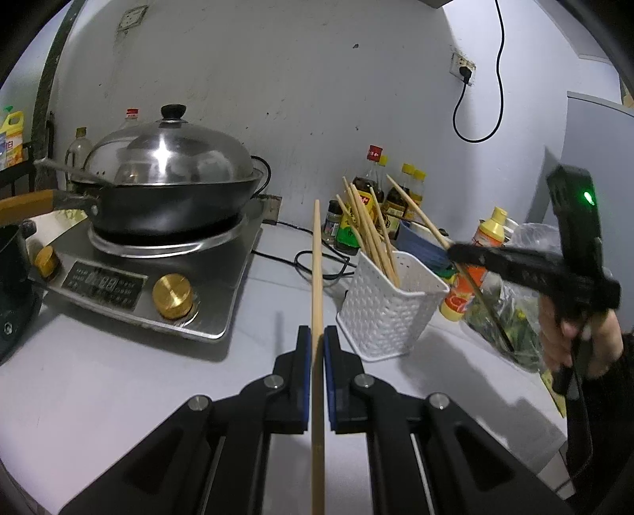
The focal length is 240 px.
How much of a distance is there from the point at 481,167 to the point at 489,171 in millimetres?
43

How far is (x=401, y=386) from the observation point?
0.273 metres

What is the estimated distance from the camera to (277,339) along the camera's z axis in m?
0.304

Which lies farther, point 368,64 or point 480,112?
point 480,112

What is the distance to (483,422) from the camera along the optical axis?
0.225 metres

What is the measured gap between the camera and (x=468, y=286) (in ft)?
1.278

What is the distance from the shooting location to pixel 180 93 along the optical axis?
43.0 centimetres

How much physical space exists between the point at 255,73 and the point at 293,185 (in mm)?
323

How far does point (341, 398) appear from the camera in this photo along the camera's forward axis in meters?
0.073

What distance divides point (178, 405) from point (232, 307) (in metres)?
0.119

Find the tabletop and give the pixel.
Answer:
[99,388]

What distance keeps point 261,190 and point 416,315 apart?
465 mm

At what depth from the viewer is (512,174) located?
2.029 feet

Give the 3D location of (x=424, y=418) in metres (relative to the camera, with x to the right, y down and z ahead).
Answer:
(0.035, 0.047, 0.062)

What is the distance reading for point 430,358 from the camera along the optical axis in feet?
1.075

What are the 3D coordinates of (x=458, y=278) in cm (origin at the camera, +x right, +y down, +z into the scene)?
(27.8, 1.5, 40.9)

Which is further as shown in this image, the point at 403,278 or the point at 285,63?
the point at 285,63
